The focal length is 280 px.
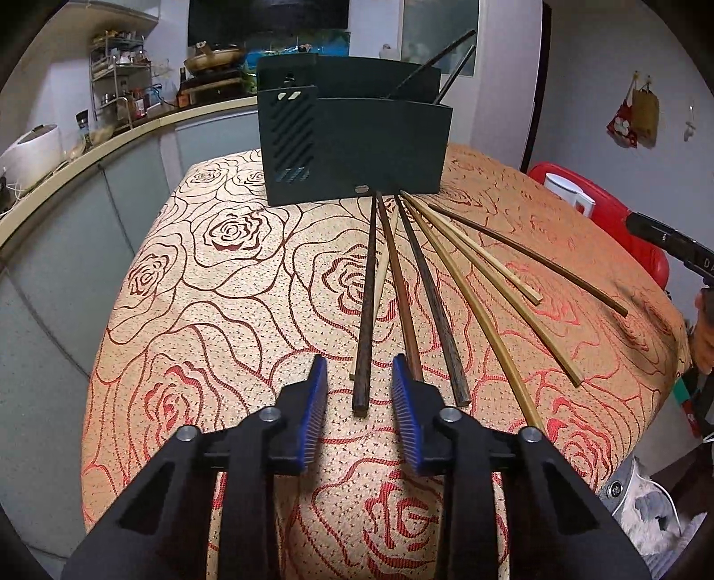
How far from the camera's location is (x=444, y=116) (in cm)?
24.8

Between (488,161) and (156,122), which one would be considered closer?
(488,161)

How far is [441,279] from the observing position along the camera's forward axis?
200 millimetres

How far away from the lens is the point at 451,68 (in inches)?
31.91

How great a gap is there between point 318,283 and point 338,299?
0.02 meters

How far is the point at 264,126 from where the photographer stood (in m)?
0.22

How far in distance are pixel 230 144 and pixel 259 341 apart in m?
1.09

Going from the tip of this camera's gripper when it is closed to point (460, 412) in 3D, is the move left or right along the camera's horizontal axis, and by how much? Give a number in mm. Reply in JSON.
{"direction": "right", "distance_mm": 33}

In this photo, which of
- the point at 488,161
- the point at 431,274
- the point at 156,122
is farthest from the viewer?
the point at 156,122

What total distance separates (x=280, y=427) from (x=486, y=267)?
199mm

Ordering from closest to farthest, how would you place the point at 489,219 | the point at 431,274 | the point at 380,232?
1. the point at 431,274
2. the point at 380,232
3. the point at 489,219

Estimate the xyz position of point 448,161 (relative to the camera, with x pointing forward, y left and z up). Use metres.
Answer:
(0.451, -0.172, 0.252)

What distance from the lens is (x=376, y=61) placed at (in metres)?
0.22

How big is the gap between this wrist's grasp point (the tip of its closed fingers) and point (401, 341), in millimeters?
39

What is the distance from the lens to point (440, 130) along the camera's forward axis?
0.26 m

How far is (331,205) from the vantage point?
28.1 centimetres

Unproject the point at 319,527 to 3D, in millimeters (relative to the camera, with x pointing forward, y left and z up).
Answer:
(84, 15, -96)

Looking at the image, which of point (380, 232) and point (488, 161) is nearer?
point (380, 232)

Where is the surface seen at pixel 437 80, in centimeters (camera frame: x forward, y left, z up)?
(24.9, -10.0, 26.5)

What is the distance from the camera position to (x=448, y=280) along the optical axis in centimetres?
19.9

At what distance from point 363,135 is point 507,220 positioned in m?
0.19

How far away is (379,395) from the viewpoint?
0.436ft

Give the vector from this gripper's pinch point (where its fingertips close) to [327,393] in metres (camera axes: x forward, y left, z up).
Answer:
(0.001, 0.014, -0.014)

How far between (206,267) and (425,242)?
18.8cm

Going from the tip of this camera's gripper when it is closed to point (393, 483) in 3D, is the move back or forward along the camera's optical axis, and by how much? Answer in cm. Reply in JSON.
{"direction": "back", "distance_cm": 3.1}

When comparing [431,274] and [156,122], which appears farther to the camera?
[156,122]

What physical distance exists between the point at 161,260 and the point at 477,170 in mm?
501
